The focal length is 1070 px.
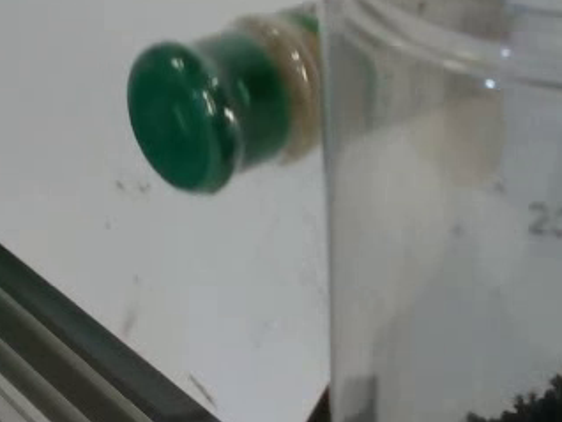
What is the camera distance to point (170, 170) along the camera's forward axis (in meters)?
0.26

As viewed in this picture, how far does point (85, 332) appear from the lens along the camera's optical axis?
759 millimetres

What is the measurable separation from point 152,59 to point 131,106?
0.02 meters

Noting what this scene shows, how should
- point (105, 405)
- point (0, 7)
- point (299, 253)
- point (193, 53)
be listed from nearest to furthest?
point (193, 53) → point (299, 253) → point (0, 7) → point (105, 405)

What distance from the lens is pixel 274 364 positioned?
44.6 cm

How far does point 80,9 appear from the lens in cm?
46.2

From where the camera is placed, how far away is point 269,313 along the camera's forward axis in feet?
1.43

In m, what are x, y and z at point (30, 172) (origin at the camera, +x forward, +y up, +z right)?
(0.548, 0.020, -0.127)

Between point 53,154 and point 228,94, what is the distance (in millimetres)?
294

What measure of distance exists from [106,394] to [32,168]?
0.698ft

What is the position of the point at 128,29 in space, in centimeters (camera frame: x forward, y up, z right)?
(44.0, 7.4, -6.2)

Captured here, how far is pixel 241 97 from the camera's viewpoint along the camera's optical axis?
9.77 inches

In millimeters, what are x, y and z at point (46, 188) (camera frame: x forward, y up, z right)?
(542, 12, -118)

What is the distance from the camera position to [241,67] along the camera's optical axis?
25.2cm

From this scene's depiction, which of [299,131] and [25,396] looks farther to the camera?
[25,396]

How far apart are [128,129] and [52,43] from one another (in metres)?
0.06

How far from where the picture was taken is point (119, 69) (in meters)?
0.46

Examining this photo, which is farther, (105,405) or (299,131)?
(105,405)

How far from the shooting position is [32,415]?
0.69 m

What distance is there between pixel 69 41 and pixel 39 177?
0.301 feet

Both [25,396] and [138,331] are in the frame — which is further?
[25,396]

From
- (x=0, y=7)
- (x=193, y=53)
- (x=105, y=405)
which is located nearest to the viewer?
(x=193, y=53)

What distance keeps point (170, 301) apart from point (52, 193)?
3.71 inches
